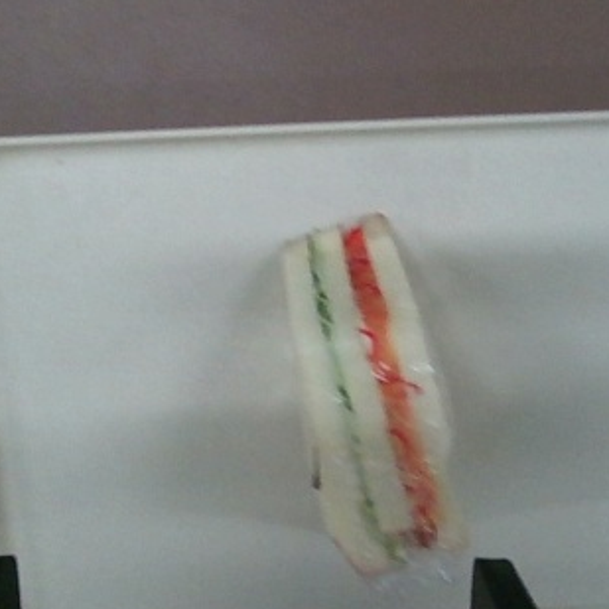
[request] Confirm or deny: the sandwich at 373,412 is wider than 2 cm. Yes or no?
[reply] yes
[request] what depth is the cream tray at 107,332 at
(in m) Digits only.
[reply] 0.354
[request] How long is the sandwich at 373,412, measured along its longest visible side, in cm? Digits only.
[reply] 14.4
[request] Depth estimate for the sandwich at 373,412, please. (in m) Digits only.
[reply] 0.297
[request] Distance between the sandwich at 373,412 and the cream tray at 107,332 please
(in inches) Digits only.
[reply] 5.3
